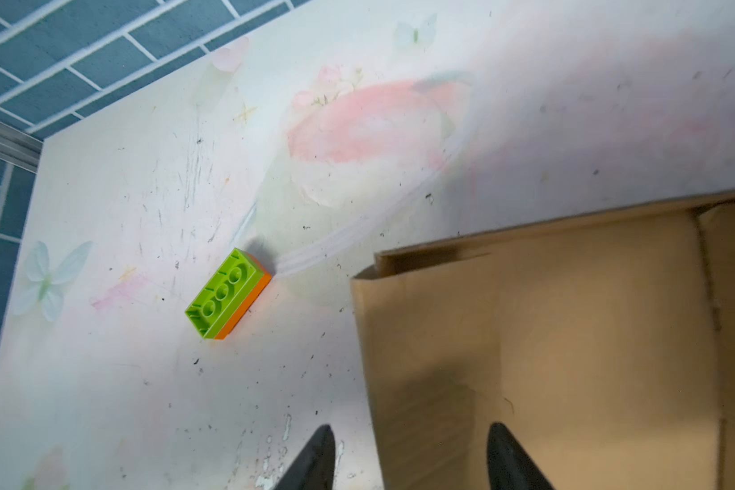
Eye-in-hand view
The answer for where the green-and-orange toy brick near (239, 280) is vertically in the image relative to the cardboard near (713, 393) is up.
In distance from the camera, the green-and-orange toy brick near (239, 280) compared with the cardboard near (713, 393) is farther.
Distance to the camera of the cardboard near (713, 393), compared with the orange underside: closer.
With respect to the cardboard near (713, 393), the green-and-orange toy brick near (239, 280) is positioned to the left in the frame.
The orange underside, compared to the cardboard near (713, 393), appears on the left side in the image.
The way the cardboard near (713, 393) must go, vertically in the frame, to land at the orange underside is up.
